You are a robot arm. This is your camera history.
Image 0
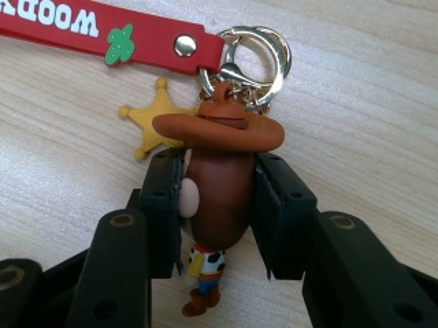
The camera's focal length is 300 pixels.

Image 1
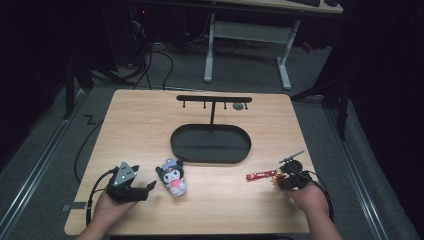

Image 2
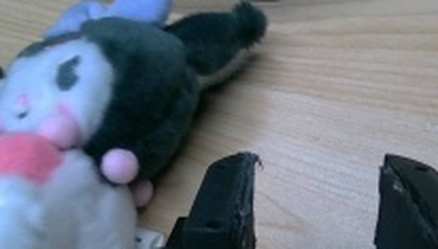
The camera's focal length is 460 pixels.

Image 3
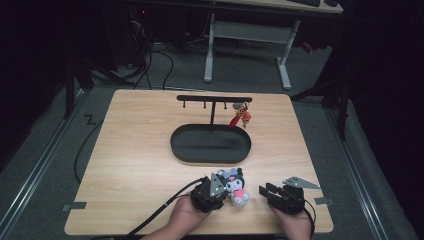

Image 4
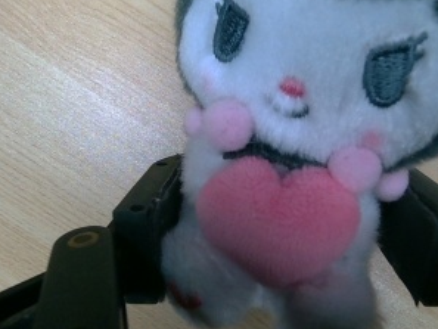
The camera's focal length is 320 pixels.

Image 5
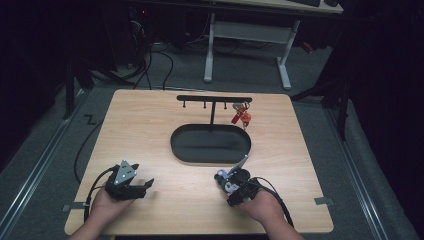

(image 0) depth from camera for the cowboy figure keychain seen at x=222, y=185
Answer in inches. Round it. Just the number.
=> 3
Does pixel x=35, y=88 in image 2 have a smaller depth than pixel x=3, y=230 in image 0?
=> No
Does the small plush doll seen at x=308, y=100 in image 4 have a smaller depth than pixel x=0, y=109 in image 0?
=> Yes
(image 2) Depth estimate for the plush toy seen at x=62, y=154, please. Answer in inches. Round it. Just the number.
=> 5
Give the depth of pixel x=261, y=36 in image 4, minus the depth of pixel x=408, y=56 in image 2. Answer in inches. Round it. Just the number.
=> -4
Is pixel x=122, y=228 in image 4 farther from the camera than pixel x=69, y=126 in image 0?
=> No
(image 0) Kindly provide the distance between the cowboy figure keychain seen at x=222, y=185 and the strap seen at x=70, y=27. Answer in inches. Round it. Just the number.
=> 3
